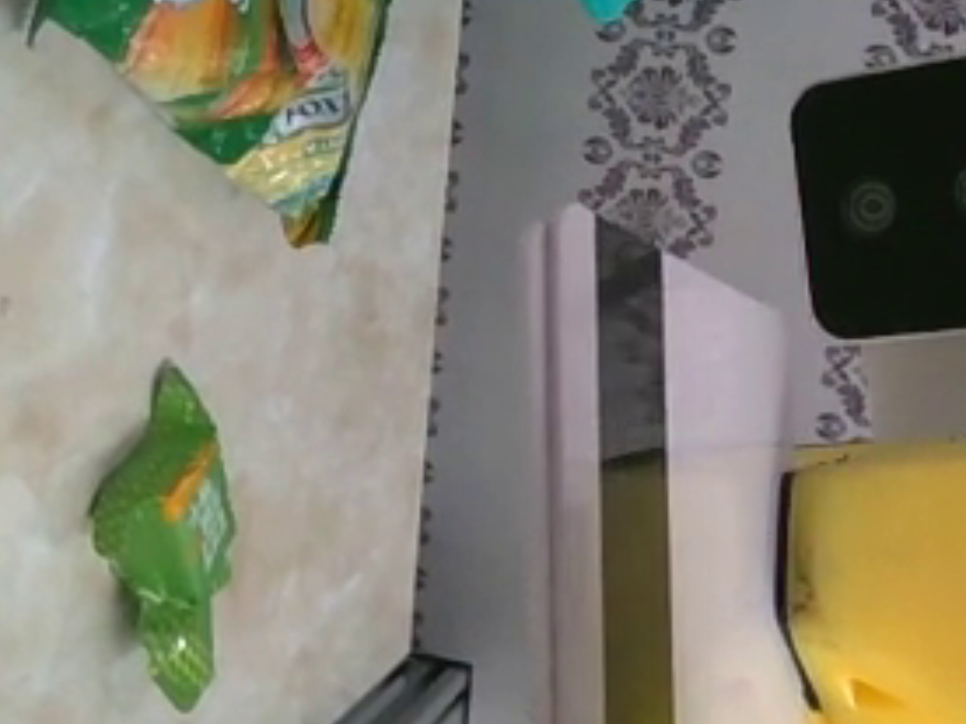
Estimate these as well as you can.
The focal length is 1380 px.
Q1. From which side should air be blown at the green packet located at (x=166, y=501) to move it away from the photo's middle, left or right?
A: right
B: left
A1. A

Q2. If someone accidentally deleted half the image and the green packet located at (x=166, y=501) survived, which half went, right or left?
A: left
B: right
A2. B

